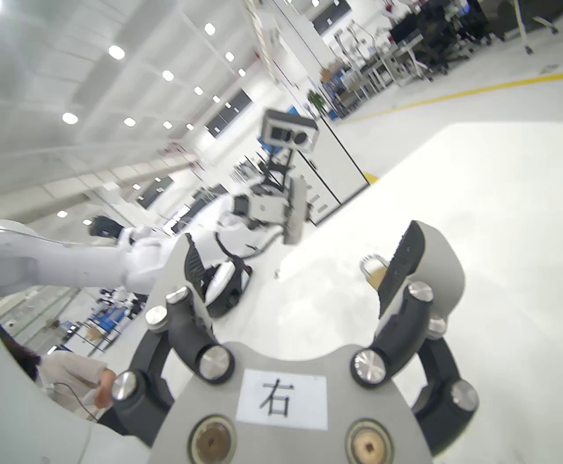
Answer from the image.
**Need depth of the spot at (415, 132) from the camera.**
2.39 m.

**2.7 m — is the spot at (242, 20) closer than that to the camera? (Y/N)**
N.

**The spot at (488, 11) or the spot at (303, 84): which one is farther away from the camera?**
The spot at (303, 84).

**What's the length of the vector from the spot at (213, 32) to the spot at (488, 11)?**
4.73 m.

